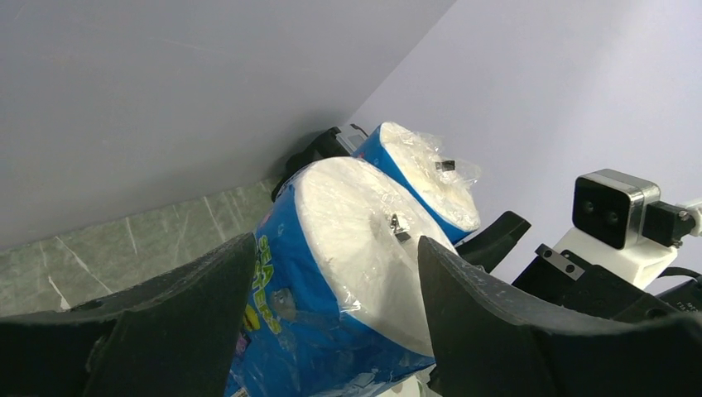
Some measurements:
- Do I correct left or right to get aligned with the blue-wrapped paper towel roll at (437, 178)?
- Right.
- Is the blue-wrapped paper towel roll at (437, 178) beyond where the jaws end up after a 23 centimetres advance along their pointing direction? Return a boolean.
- False
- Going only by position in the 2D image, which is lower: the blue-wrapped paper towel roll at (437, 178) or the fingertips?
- The fingertips.
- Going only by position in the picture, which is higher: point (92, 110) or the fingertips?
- Point (92, 110).
